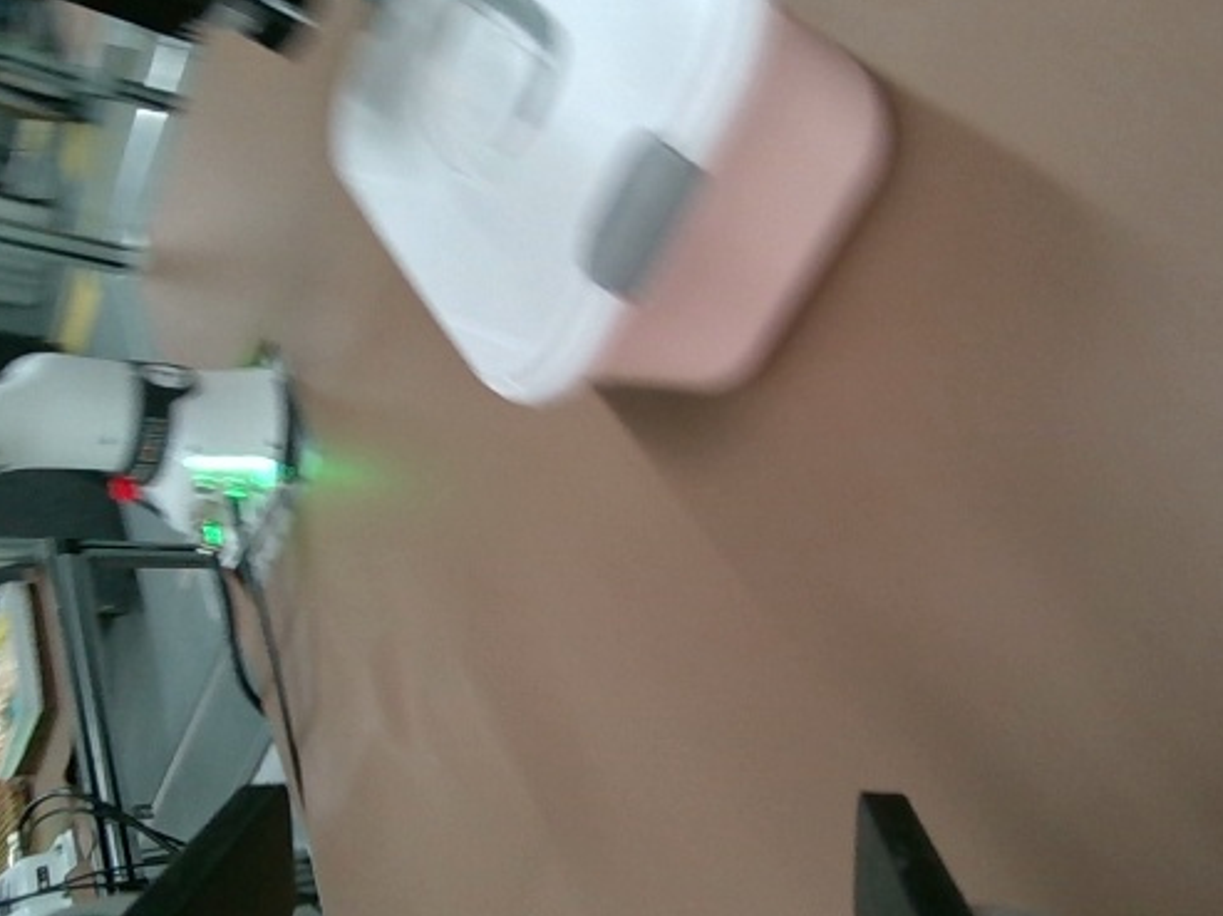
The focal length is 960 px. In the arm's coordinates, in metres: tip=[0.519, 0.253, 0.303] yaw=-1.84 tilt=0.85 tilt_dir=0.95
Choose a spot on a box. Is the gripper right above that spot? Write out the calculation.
Box: pixel (591, 187)
Going straight down, the gripper lands at: (1188, 686)
Gap right in the picture ≈ -0.174 m
Gap up in the picture ≈ 0.218 m
Picture right, in the arm's axes = (cos(yaw), sin(yaw)) = (cos(-1.84), sin(-1.84)) = (-0.266, -0.964)
Picture up, in the arm's axes = (-sin(yaw), cos(yaw)) = (0.964, -0.266)
Move = gap right * picture right + gap up * picture up = -0.174 * (-0.266, -0.964) + 0.218 * (0.964, -0.266) = (0.256, 0.110) m
New position = tip + move = (0.519, 0.253) + (0.256, 0.110) = (0.775, 0.363) m
Distance to move = sqrt(0.256^2 + 0.110^2) = 0.279 m
Lined up (within 0.02 m)? 0.279 >= 0.02, so no
